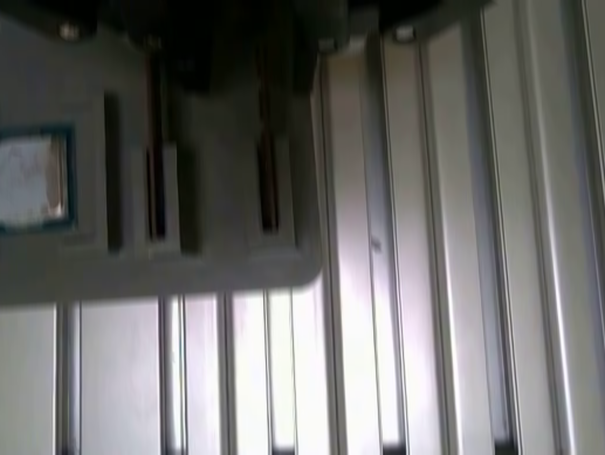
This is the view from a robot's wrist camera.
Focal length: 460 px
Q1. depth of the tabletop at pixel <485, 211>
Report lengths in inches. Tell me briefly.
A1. I'd say 7.0 inches.

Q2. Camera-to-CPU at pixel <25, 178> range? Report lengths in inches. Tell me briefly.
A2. The camera is 6.2 inches from the CPU at pixel <25, 178>.

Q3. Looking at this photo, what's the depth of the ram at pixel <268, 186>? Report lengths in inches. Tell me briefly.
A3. About 5.9 inches.

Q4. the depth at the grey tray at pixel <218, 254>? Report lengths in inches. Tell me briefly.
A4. Somewhere near 6.5 inches.

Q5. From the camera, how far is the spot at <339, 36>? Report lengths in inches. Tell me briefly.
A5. The camera is 4.2 inches from the spot at <339, 36>.

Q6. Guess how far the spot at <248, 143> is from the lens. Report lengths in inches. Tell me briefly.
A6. The camera is 5.9 inches from the spot at <248, 143>.

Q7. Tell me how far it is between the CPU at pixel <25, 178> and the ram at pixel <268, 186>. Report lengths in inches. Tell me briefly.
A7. Best guess: 3.4 inches.

